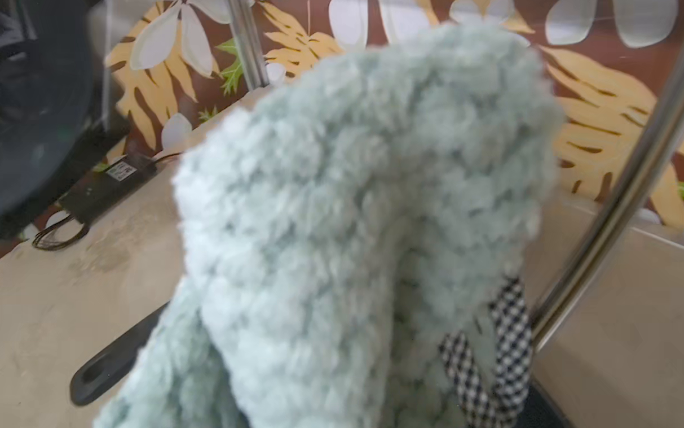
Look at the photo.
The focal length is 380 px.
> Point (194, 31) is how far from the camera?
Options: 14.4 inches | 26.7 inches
26.7 inches
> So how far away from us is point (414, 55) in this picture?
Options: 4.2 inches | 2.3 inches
2.3 inches
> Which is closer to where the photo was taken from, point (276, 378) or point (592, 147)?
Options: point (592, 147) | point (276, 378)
point (276, 378)
